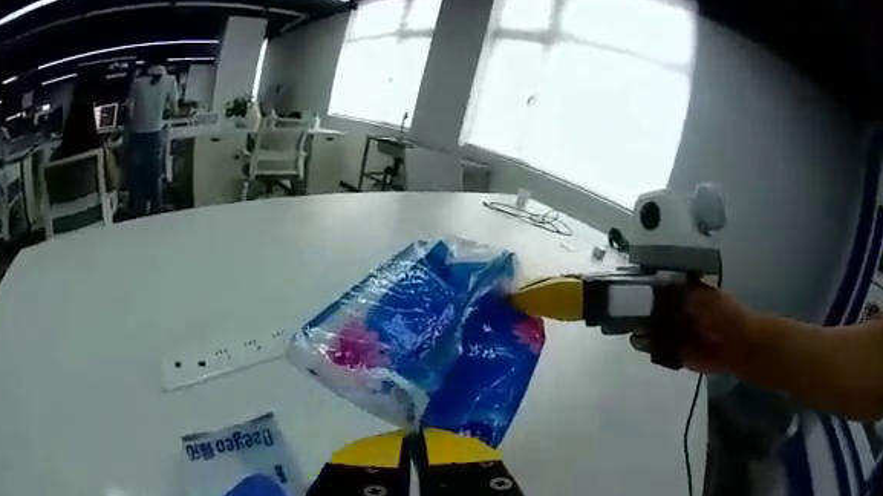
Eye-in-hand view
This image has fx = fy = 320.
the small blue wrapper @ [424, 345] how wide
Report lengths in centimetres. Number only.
10.1
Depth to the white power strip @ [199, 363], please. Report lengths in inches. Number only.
12.6
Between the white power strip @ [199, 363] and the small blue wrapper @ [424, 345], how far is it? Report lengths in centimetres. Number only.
32.7
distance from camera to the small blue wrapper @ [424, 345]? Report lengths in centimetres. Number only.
13.9
